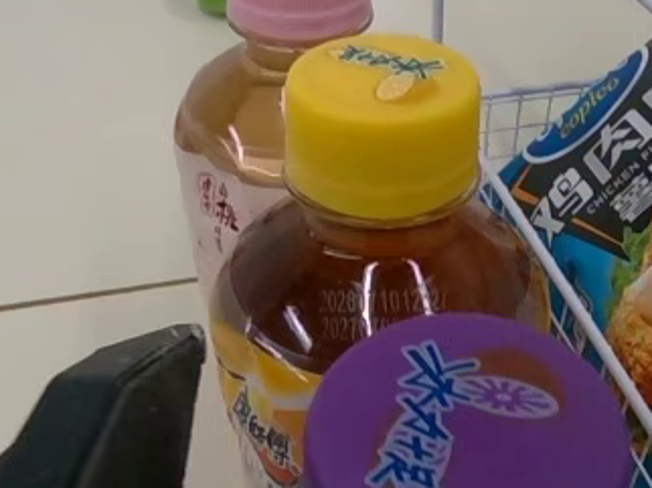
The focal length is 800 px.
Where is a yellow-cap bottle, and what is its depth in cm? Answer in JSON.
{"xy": [381, 142], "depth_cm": 10.9}
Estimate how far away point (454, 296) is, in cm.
12.5
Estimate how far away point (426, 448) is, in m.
0.066
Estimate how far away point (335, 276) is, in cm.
12.5
